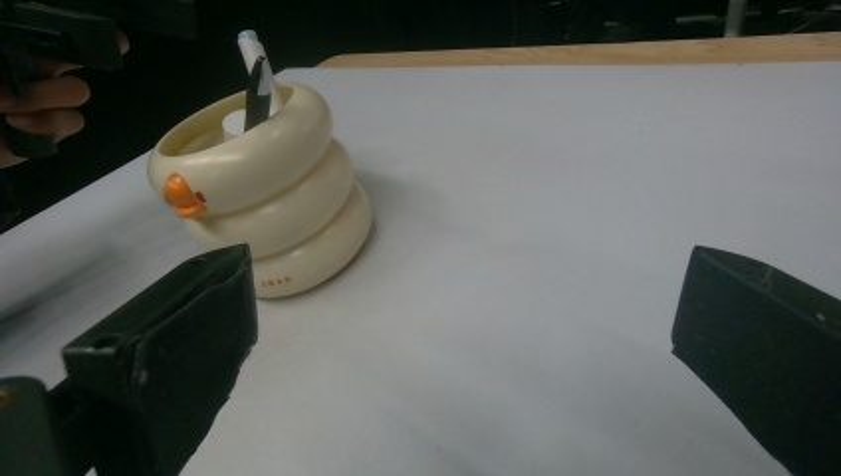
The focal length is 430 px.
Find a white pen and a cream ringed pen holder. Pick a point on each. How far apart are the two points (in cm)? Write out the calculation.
White pen: at (252, 50), depth ~ 20.0 cm
Cream ringed pen holder: at (260, 189), depth ~ 20.7 cm
Difference in the image plane ~ 6.4 cm
Depth difference = 20.7 - 20.0 = 0.7 cm
Total distance = sqrt(difference in the image plane**2 + depth difference**2) = sqrt(6.4**2 + 0.7**2) = 6.4 cm
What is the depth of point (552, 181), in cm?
27.2
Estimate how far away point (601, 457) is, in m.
0.15
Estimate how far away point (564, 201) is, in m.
0.25
